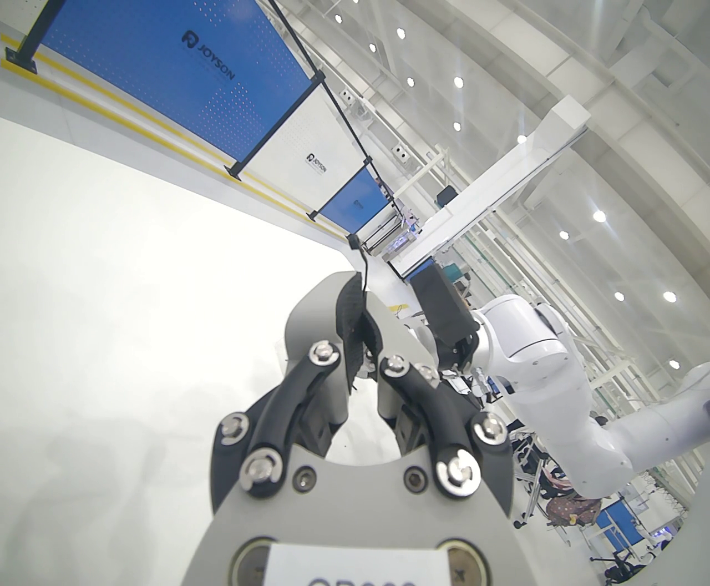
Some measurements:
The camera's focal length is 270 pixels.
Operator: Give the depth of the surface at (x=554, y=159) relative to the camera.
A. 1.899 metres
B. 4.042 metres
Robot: B. 4.042 metres
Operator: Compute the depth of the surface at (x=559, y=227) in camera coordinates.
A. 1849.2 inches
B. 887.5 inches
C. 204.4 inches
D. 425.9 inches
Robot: C. 204.4 inches
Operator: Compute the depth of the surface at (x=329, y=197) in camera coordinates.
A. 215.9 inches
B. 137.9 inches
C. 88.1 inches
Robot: B. 137.9 inches
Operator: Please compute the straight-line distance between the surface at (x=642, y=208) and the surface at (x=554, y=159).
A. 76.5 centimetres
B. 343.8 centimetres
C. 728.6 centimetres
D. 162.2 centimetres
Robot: D. 162.2 centimetres
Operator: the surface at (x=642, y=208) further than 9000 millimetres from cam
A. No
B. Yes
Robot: A. No
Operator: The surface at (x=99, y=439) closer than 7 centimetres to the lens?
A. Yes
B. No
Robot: B. No
